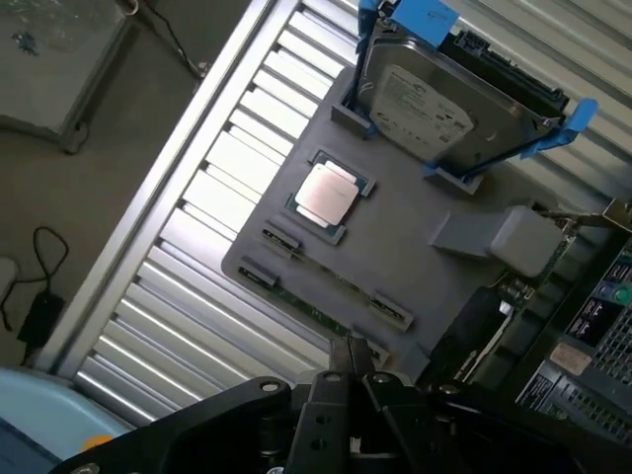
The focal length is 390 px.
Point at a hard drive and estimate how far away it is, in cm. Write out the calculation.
Location: (452, 103)
Edges: (368, 45), (523, 146)
Span in the image = √((523 - 368)² + (146 - 45)²) = 185 px
Real span ≈ 9.9 cm
Distance from the camera = focal length × real span / span in the image = 390 × 9.9 / 185 = 20.9 cm
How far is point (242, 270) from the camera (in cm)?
31.5
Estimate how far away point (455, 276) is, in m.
0.33
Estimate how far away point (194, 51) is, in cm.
115.4
